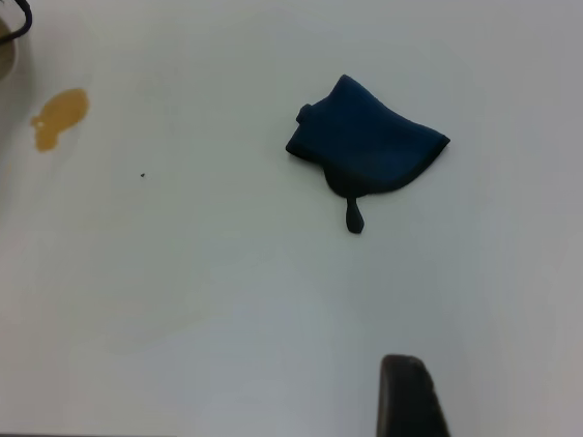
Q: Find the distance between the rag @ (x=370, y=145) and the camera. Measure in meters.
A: 0.588 meters
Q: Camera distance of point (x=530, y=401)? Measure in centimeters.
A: 46.9 centimeters
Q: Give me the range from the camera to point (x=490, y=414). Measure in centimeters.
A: 46.5 centimeters
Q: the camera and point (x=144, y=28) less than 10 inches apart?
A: No
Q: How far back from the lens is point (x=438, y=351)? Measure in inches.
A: 19.3 inches
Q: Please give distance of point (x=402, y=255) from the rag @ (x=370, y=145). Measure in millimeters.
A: 113 millimeters
